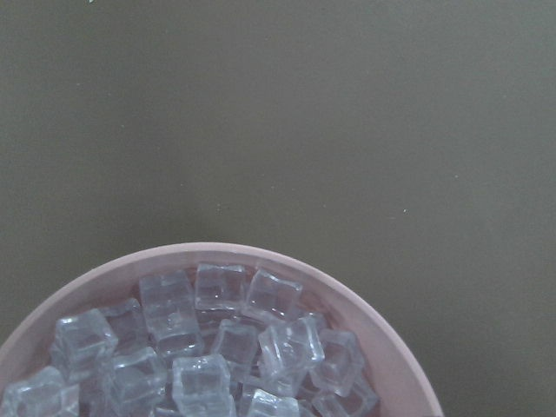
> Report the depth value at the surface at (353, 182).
About 0.268 meters
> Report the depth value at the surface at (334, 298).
About 0.204 meters
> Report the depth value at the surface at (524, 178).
About 0.269 meters
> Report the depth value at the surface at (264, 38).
About 0.276 meters
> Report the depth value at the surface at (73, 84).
About 0.272 meters
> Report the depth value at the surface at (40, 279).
About 0.261 meters
